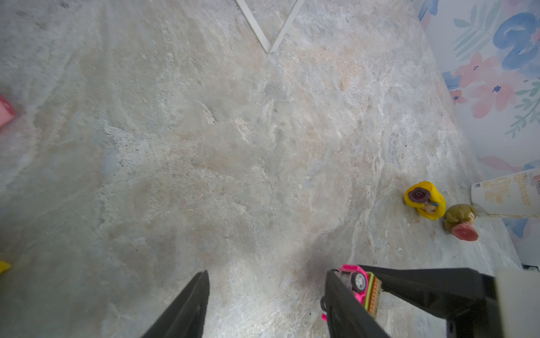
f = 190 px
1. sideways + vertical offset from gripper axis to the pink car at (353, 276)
Right 7.2 cm, then down 5.0 cm
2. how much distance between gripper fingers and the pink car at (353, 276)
Approximately 9.6 cm
